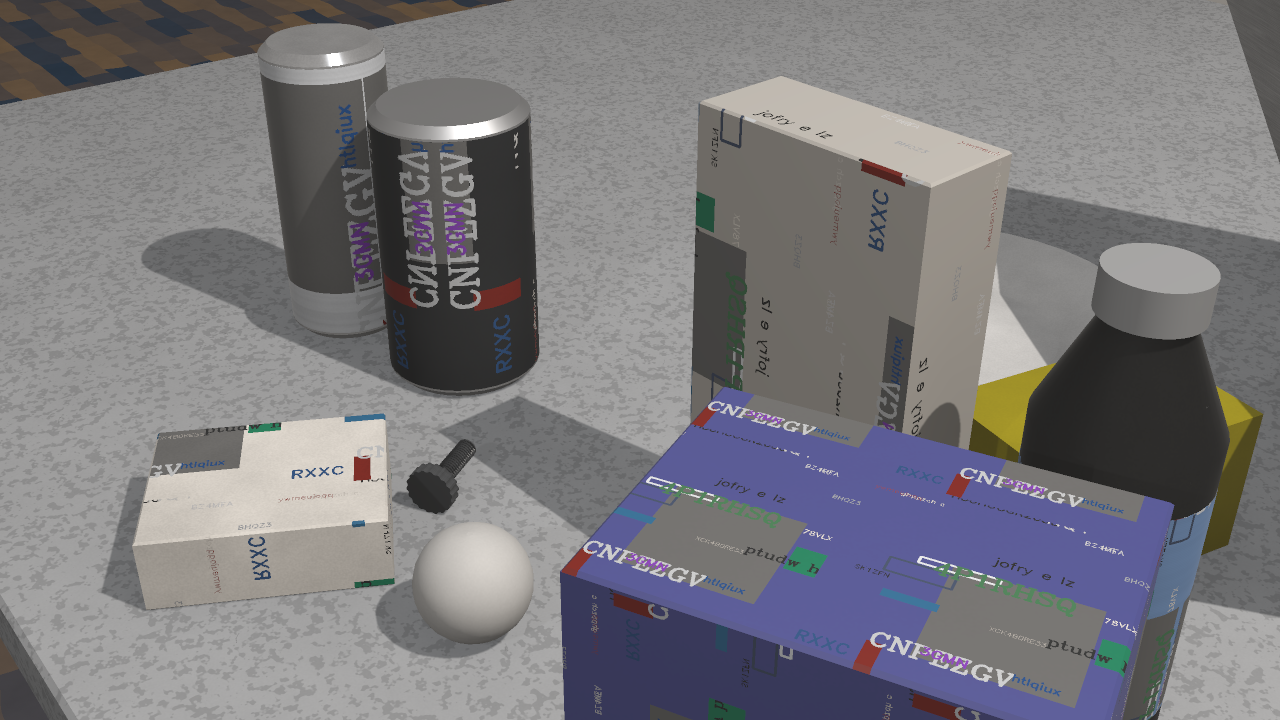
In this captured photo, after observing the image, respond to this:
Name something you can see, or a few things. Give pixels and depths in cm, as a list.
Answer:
- box (266, 512): 47.6 cm
- bolt (439, 480): 51.5 cm

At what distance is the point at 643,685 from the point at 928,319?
19.2 centimetres

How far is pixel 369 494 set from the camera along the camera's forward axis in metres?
0.485

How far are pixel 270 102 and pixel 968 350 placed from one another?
1.065ft

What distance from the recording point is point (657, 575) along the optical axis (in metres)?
0.232

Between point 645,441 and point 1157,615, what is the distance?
23.3 cm

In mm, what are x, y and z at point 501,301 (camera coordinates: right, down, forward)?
(-58, -24, 578)

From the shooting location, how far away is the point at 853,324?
0.411m

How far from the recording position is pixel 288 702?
0.437m

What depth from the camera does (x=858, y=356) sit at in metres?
0.414

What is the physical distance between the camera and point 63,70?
10.050ft

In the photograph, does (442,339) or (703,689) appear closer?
(703,689)

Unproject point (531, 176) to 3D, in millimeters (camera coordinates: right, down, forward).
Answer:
(-45, -76, 574)

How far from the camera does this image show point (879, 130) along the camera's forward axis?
407mm

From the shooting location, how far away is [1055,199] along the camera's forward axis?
78.3 cm

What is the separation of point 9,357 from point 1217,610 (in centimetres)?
51.1

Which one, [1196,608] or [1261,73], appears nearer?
[1196,608]

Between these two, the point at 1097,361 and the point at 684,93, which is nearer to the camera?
the point at 1097,361
